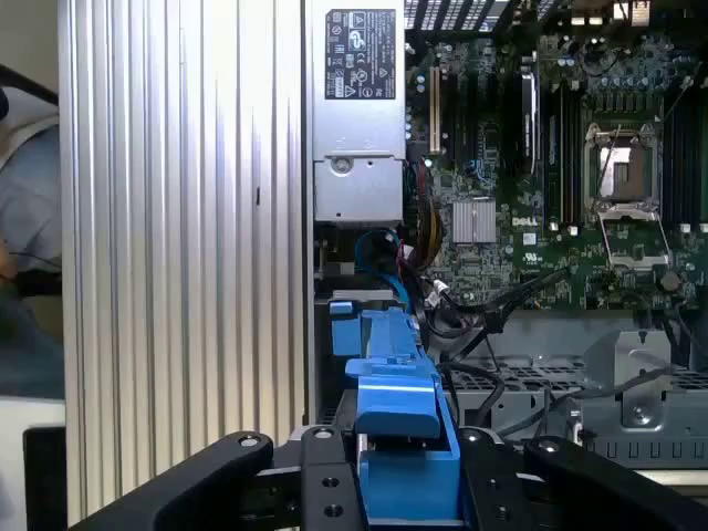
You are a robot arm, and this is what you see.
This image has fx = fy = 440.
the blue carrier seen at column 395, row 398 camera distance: 12 cm.
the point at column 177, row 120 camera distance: 47 cm.
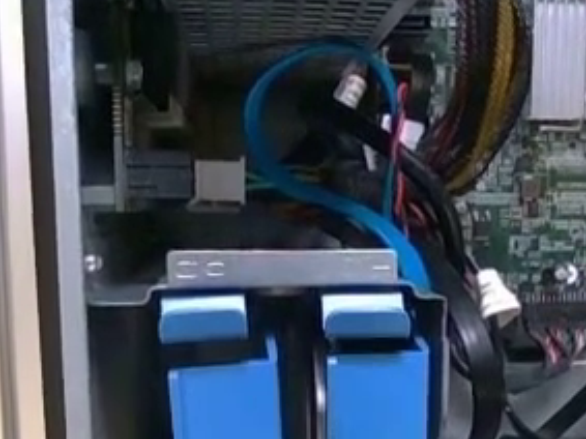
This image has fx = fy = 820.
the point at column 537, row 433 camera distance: 29 cm.
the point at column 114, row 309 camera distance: 15 cm.
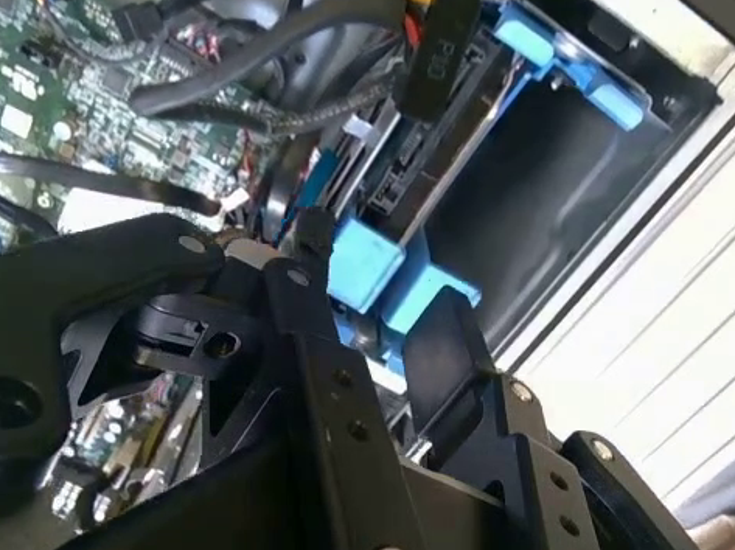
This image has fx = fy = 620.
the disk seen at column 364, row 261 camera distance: 20 cm.
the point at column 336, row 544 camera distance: 6 cm.
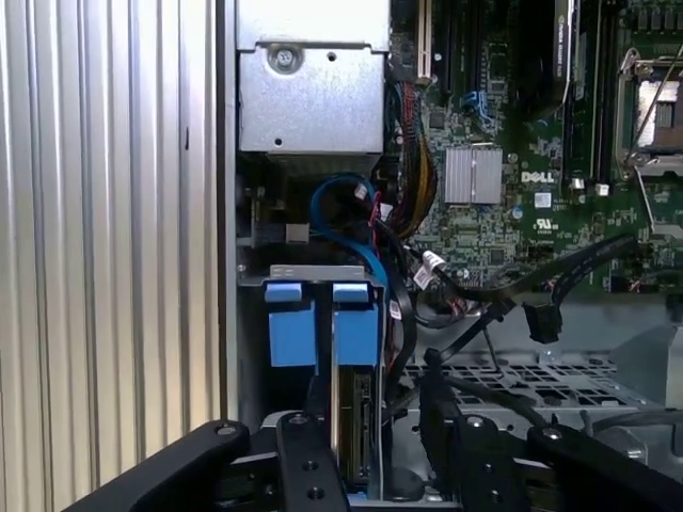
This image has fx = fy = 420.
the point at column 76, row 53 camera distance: 33 cm.
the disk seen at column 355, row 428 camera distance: 21 cm.
